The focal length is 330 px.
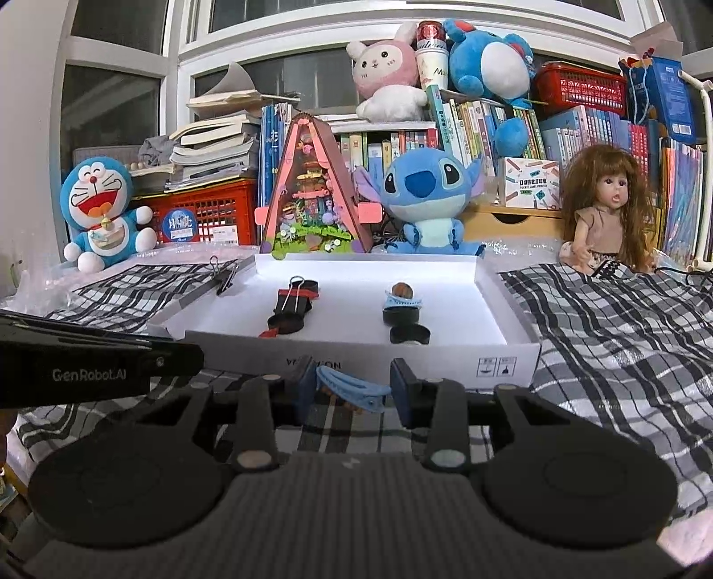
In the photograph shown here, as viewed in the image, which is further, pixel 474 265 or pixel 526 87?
pixel 526 87

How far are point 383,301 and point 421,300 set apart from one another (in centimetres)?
4.0

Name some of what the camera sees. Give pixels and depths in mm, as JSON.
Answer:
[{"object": "blue hair clip", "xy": [354, 389], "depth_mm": 148}]

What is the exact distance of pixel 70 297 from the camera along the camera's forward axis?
360mm

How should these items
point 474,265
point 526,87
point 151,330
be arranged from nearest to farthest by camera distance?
point 151,330
point 474,265
point 526,87

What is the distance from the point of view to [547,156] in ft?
1.870

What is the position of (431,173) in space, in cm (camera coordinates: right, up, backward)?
(11.6, 16.3, -46.3)

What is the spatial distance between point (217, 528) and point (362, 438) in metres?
0.142

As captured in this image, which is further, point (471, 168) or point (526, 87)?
point (526, 87)

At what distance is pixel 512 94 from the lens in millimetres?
563

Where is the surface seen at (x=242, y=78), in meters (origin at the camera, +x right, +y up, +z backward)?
(-0.258, 0.478, -0.636)

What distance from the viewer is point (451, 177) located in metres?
0.470

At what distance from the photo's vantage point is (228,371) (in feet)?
0.751

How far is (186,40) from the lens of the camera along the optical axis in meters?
0.727

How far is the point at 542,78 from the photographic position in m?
0.542

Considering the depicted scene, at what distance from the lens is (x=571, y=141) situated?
19.89 inches

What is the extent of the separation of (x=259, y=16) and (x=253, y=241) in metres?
0.768

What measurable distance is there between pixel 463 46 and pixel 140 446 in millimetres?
758
